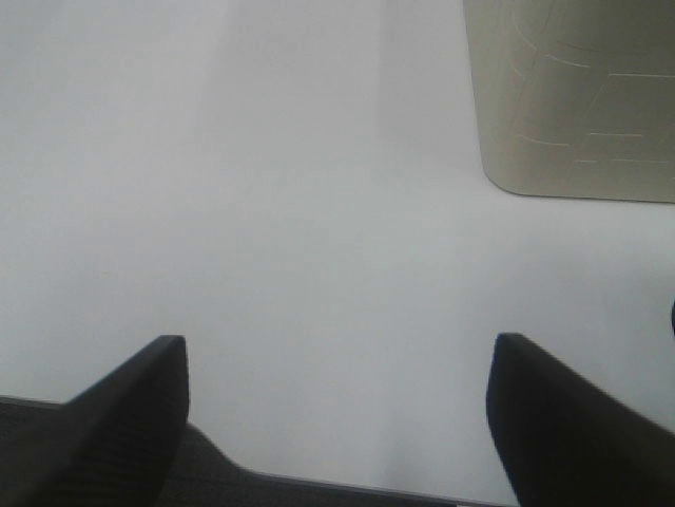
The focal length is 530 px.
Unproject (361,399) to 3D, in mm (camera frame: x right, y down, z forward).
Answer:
(15, 105, 338)

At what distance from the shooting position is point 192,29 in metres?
0.53

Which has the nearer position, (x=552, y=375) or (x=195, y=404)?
(x=552, y=375)

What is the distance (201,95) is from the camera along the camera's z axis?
48.3 centimetres

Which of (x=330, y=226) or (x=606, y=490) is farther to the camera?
(x=330, y=226)

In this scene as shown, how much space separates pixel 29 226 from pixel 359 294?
25.5cm

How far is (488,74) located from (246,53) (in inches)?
9.30

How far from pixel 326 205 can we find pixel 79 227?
0.619 ft

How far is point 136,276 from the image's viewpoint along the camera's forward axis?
0.38 meters

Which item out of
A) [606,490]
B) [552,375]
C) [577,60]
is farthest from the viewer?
[577,60]

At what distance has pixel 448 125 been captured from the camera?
0.47 metres

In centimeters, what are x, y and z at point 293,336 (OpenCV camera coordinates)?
(-3.0, 6.9, 36.0)

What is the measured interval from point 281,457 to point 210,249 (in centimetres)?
15.7

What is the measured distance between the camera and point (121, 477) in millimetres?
87

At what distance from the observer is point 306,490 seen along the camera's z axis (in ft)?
1.02

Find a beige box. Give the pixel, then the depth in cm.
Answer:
[576,94], 33.4 cm

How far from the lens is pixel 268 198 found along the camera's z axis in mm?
423

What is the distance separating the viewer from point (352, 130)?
1.522 ft
